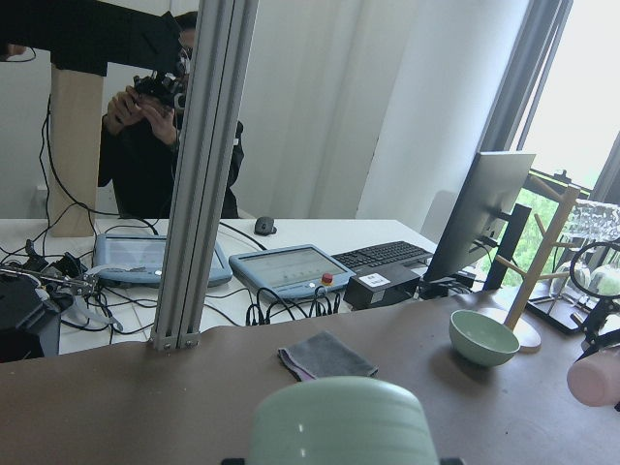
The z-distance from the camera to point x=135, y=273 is 97.1 centimeters.
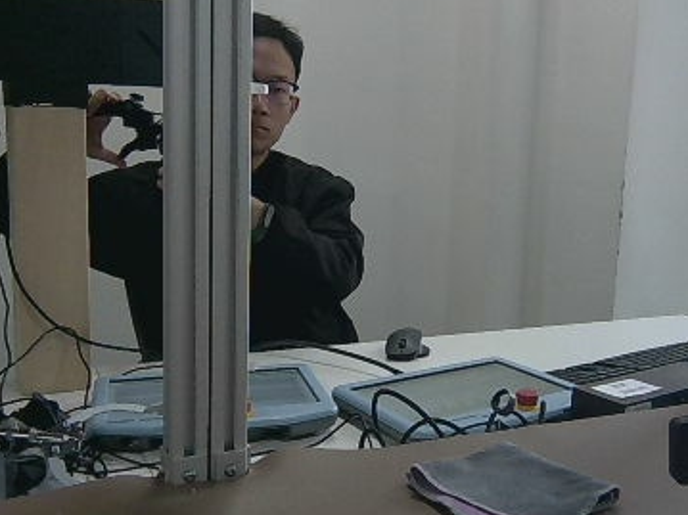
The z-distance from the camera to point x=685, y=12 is 244.0 centimeters.
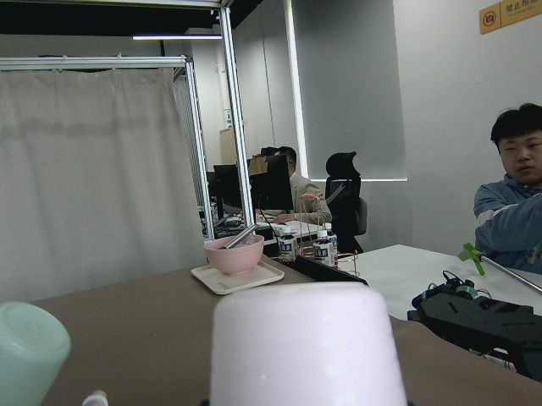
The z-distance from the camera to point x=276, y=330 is 10.6 centimeters.
